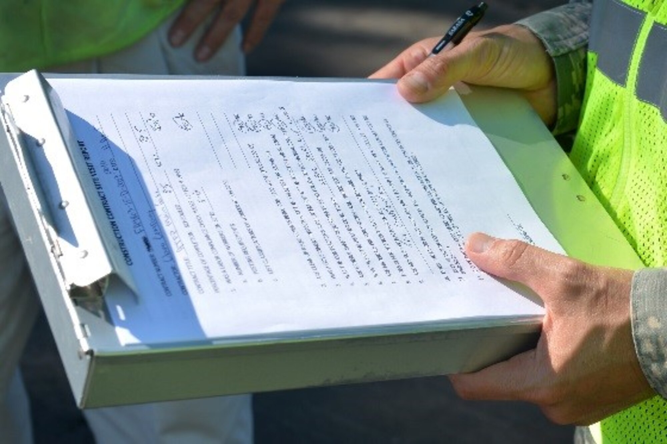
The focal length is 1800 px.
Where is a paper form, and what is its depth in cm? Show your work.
Location: (293, 206)
Opposite edges: (93, 178), (553, 238)
Span in the image = √((553 − 93)² + (238 − 178)²) = 464 px
Physical span ≈ 24.0 cm
Depth = focal length × physical span ÷ span in the image = 1800 × 24.0 ÷ 464 = 93.1 cm
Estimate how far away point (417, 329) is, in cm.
87.3
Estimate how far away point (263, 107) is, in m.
0.99
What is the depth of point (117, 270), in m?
0.83
